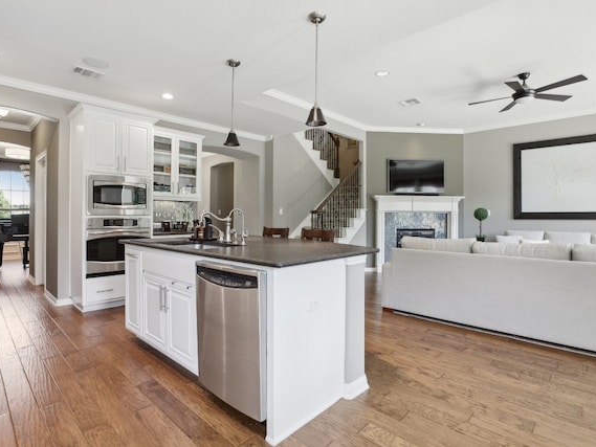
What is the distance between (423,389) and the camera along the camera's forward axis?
2242 mm

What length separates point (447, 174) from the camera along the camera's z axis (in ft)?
23.5

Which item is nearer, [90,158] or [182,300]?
[182,300]

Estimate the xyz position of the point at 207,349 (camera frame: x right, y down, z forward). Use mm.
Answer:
(-555, 773, 2040)

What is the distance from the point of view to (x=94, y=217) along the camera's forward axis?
405 centimetres

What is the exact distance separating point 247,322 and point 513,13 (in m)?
3.49

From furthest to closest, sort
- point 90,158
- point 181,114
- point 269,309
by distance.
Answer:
1. point 181,114
2. point 90,158
3. point 269,309

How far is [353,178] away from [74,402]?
6.23 m

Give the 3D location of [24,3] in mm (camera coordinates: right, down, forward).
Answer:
(-1978, -1591, 2395)

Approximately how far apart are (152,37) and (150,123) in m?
1.83

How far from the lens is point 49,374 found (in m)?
2.44

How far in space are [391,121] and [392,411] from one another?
572 cm

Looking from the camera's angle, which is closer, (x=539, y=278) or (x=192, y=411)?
(x=192, y=411)

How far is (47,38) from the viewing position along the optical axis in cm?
286

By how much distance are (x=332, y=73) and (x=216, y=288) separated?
3450 mm

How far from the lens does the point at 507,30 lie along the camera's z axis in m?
3.27

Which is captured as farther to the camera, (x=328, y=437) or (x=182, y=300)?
(x=182, y=300)

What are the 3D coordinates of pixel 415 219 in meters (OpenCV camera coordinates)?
(2.49, -0.09, 7.04)

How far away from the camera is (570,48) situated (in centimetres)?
365

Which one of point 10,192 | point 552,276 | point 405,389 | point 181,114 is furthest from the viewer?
point 10,192

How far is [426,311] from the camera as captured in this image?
12.1 ft

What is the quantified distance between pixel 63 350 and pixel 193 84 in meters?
3.02

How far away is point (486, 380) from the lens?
2.38m
